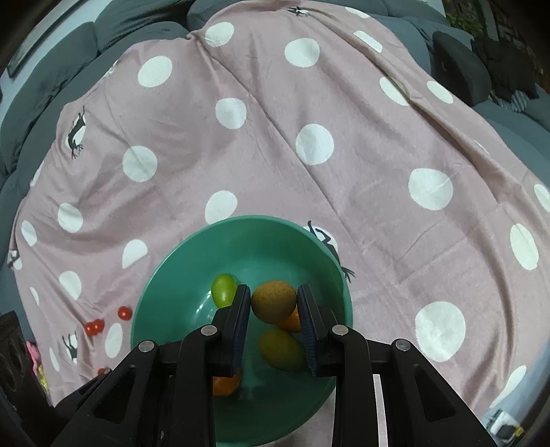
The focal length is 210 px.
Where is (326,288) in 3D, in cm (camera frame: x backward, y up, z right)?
(-17.6, -4.6, 4.6)

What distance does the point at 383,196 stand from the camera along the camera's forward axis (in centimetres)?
26.2

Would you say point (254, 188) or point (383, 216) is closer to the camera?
point (383, 216)

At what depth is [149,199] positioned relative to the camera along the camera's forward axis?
34.7 centimetres

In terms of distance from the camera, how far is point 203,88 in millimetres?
308

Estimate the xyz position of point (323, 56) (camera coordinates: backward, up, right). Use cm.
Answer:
(-26.5, 31.5, 8.7)

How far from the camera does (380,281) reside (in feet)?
0.704

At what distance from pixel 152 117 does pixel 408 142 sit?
42.3 cm

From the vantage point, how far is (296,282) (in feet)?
0.727

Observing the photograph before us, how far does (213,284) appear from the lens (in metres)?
0.232

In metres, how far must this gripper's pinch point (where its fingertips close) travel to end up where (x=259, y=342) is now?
0.078

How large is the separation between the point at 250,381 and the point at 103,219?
1.262 ft

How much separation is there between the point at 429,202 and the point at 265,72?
34.5cm

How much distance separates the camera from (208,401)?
0.045 m

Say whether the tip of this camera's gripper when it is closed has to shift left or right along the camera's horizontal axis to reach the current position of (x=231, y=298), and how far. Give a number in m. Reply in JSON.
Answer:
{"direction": "left", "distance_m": 0.047}

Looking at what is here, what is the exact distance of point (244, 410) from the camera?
0.474ft

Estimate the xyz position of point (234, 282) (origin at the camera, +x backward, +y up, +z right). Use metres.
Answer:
(-0.234, -0.053, -0.045)

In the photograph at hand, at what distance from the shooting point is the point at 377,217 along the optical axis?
0.844ft

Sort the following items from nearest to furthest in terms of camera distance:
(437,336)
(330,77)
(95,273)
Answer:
(437,336) → (330,77) → (95,273)

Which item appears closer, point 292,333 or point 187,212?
point 292,333

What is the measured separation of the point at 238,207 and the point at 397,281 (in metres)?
0.271

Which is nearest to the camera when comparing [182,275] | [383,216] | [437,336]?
[437,336]

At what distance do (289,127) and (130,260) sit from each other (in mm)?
393

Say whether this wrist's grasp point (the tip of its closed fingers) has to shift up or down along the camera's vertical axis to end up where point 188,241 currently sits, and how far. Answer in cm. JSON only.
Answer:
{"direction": "up", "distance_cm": 3.0}

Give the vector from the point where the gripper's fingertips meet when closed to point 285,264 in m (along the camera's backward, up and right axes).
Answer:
(-0.096, 0.005, 0.011)

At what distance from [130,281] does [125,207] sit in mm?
140
